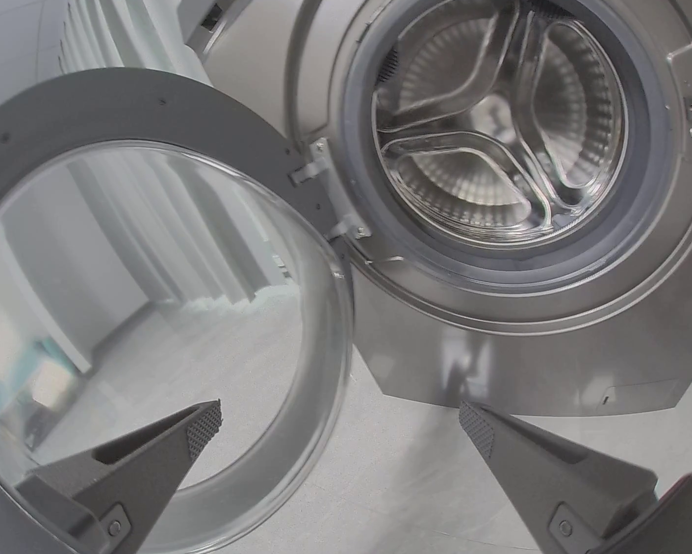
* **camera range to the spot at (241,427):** 65.7 cm
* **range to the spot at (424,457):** 41.0 cm
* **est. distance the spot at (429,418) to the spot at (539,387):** 23.7 cm
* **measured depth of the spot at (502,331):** 29.6 cm
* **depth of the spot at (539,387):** 31.5 cm
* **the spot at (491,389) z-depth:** 36.8 cm
